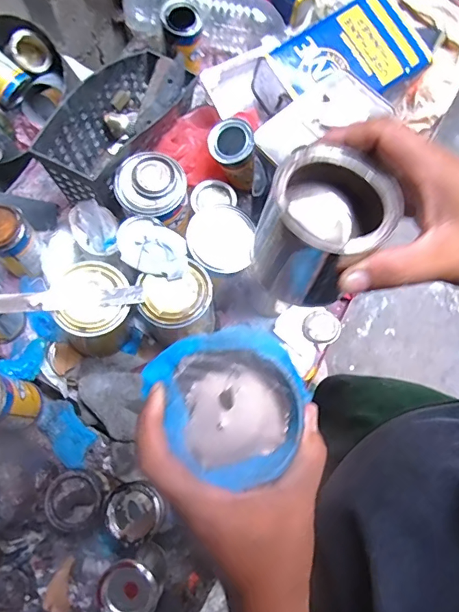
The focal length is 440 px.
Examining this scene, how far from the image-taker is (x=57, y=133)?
2.160 ft

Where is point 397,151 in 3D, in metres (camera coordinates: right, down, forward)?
(0.095, -0.087, 0.250)

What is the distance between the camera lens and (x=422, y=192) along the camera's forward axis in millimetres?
248

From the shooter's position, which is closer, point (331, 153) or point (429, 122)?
point (331, 153)

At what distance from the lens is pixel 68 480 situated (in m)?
0.57

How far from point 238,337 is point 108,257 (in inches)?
17.54

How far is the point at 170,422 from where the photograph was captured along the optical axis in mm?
249

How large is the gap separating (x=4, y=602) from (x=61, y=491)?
0.16 m

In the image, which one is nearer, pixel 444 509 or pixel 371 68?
pixel 444 509

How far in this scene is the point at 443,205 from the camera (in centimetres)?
24.3

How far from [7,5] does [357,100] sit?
2.969 feet

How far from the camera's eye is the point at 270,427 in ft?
0.84

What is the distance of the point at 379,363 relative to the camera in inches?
54.94

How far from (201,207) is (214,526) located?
55.0 cm

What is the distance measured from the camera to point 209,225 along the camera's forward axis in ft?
2.33

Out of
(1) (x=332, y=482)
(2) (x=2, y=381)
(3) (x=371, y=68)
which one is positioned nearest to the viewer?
(1) (x=332, y=482)

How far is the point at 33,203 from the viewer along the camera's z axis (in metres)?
0.73

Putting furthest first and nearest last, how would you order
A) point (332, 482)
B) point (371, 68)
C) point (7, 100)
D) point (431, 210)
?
1. point (7, 100)
2. point (371, 68)
3. point (332, 482)
4. point (431, 210)

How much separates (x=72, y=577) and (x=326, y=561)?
422 mm

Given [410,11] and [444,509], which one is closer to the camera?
[444,509]

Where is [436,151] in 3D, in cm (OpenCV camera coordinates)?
(11.6, -8.7, 25.0)

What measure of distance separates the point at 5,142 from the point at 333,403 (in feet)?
2.48

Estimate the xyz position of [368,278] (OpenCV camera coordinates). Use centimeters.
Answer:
(7.7, -1.5, 24.6)
